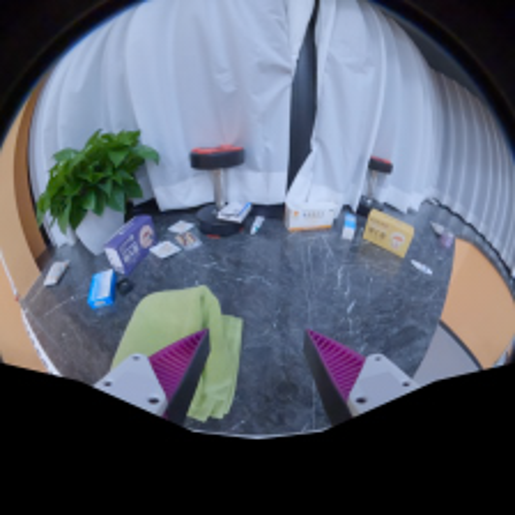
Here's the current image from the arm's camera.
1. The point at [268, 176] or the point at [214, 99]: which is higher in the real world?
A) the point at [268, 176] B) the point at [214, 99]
B)
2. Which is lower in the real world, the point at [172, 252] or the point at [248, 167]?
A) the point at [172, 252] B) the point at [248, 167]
A)
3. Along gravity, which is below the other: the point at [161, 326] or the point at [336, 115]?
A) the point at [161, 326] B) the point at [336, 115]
A)
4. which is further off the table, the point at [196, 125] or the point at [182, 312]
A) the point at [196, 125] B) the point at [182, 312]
A)
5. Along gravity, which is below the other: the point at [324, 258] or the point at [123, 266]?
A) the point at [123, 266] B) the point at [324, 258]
B)
